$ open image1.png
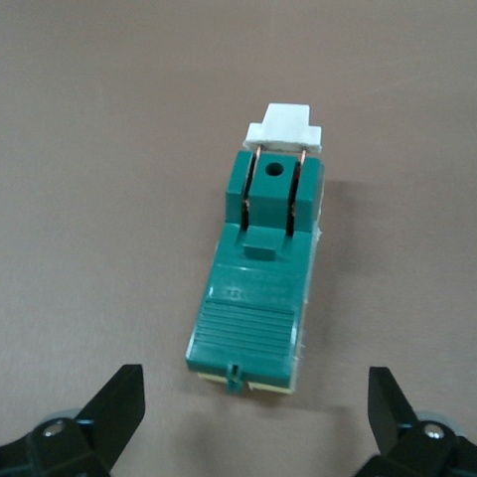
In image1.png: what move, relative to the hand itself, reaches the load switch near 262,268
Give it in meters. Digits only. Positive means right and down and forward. 0.003, -0.050, 0.012
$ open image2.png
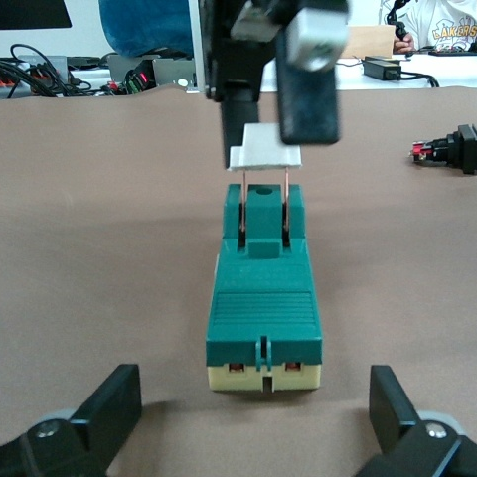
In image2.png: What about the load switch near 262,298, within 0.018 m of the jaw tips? No.
